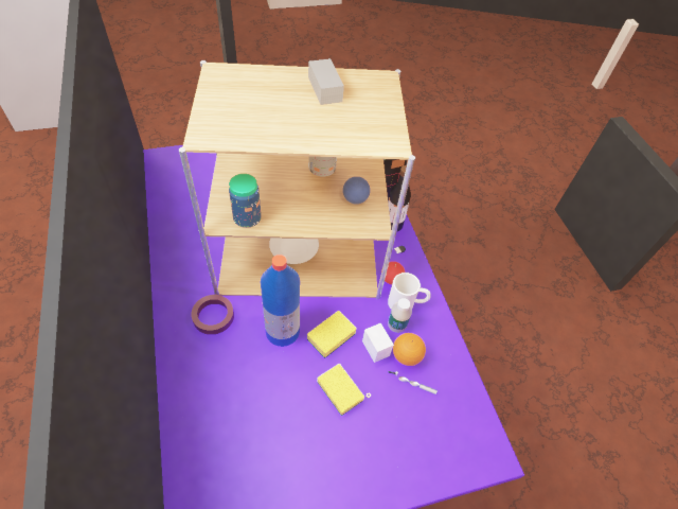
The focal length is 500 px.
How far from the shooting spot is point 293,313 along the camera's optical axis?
1.16 meters

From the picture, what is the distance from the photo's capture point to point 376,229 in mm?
1181

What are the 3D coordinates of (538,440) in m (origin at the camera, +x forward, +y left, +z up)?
(1.919, -0.767, -0.714)

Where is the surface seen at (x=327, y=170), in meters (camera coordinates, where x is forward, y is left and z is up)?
(1.253, 0.028, 0.211)

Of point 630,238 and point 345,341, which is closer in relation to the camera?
point 345,341

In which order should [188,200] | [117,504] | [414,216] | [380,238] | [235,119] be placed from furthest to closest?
1. [414,216]
2. [188,200]
3. [380,238]
4. [235,119]
5. [117,504]

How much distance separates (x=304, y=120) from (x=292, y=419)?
2.203 ft

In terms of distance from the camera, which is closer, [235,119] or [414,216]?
[235,119]

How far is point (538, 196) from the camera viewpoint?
271.2 cm

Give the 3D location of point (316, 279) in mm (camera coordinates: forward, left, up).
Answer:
(1391, 63, -69)

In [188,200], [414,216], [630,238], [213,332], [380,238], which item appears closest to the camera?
[380,238]

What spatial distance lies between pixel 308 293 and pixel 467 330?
3.517ft

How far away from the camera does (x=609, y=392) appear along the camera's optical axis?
2.06m

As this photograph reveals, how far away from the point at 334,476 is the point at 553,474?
1.15 m

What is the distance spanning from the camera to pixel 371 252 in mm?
1459

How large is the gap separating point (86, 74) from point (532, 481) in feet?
6.21

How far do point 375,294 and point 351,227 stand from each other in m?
0.27

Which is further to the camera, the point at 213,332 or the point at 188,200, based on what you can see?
the point at 188,200

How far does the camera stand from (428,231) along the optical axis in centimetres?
251.1

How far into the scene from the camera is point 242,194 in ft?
3.50

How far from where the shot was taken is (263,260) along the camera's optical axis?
1.42m

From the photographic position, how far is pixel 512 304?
7.488ft

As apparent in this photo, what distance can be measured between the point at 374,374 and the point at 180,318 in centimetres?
51.9
